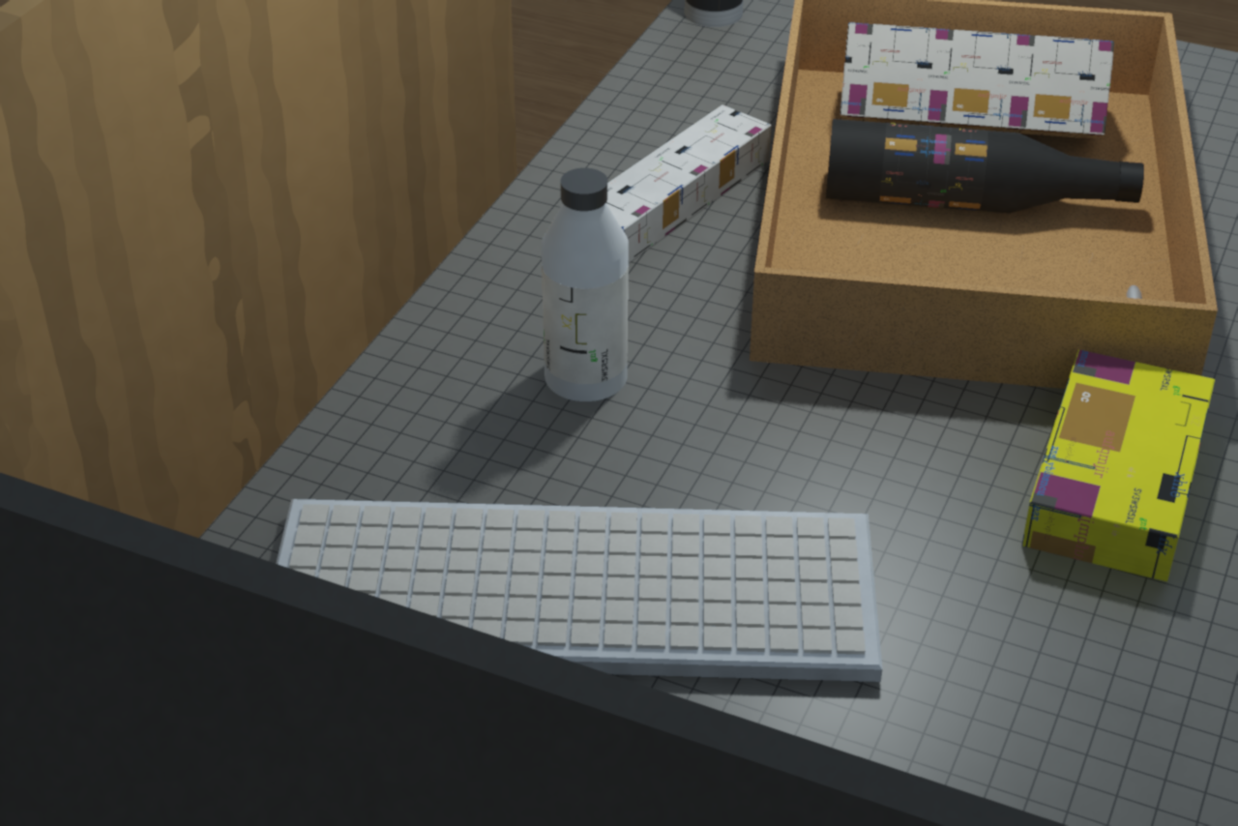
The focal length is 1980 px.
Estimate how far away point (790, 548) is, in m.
1.194
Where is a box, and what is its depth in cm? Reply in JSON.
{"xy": [1119, 465], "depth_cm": 122.2}
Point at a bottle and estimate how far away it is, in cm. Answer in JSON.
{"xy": [966, 169], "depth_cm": 145.7}
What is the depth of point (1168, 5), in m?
3.351
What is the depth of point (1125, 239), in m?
1.469
